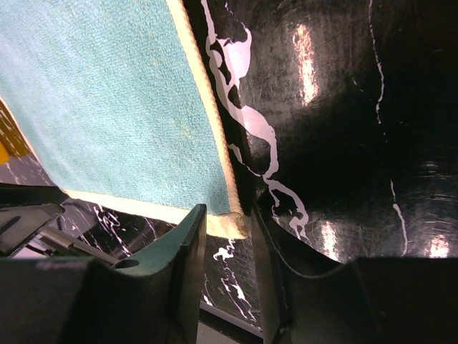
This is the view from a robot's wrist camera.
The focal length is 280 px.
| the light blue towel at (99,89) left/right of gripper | left |
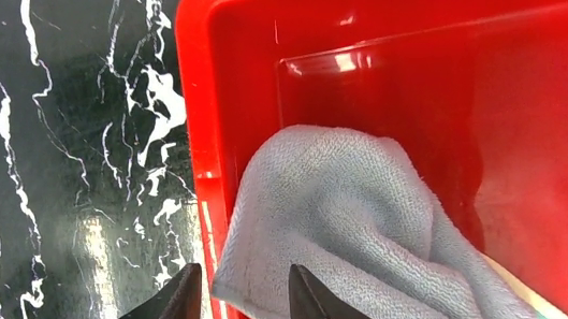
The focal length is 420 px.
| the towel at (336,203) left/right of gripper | right |
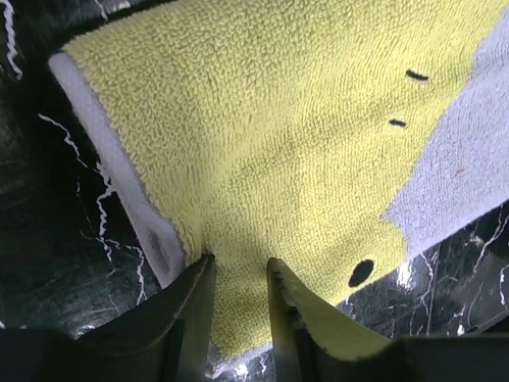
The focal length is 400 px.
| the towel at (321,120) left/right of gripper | right |
